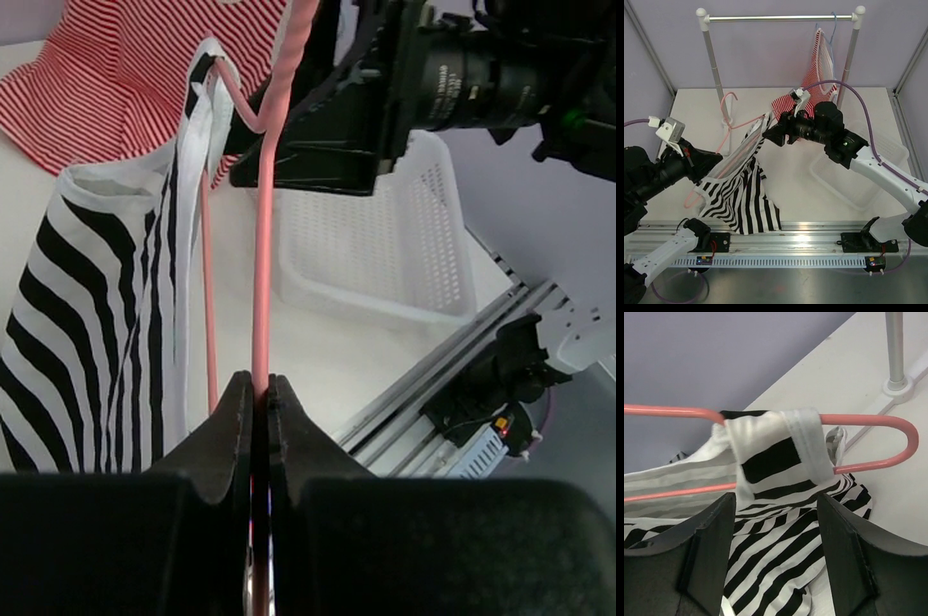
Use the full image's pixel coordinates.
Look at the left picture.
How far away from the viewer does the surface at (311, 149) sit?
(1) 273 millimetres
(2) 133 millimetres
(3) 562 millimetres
(1)
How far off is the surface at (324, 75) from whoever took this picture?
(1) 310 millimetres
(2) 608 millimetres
(1)
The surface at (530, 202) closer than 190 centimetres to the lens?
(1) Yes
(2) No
(1)
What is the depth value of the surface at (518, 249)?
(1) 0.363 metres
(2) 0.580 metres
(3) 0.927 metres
(3)
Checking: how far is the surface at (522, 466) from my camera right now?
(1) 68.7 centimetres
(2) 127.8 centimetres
(1)
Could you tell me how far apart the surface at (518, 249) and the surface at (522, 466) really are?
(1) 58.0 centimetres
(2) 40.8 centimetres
(2)
